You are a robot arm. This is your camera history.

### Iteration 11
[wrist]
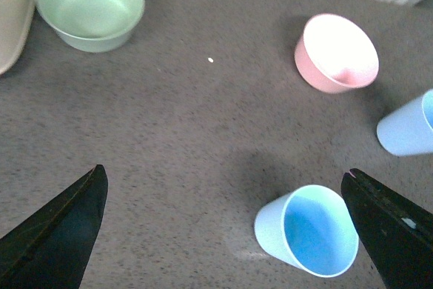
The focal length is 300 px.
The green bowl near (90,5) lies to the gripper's left.

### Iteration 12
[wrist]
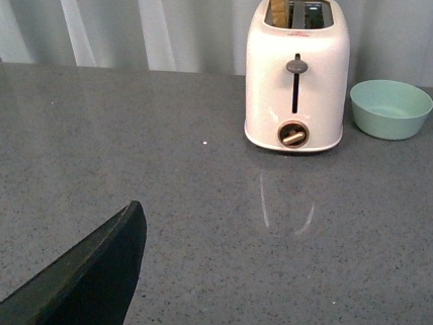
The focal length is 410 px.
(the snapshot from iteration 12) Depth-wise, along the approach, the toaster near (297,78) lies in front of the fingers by 36.1 cm.
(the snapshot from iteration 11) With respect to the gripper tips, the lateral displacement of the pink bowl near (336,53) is 20.4 cm to the right.
